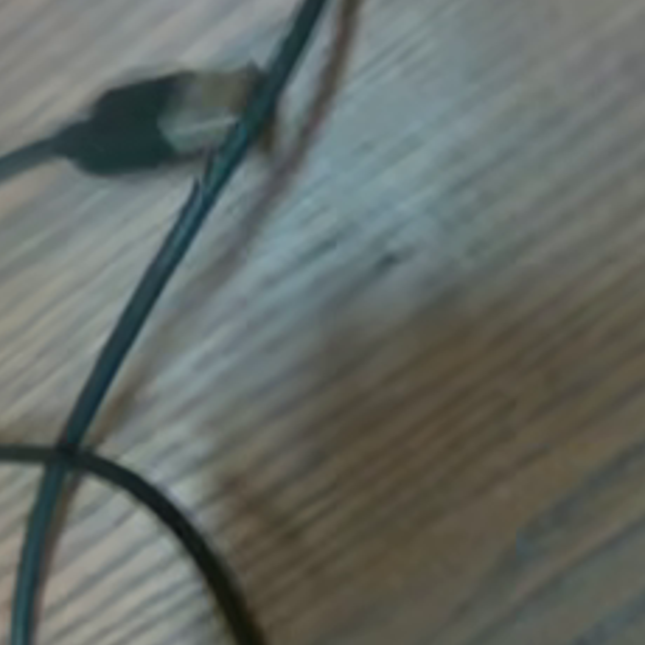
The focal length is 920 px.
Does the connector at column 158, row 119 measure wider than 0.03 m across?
No.

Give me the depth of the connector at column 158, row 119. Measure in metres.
0.148 m.

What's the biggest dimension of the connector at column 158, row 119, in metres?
0.032 m.

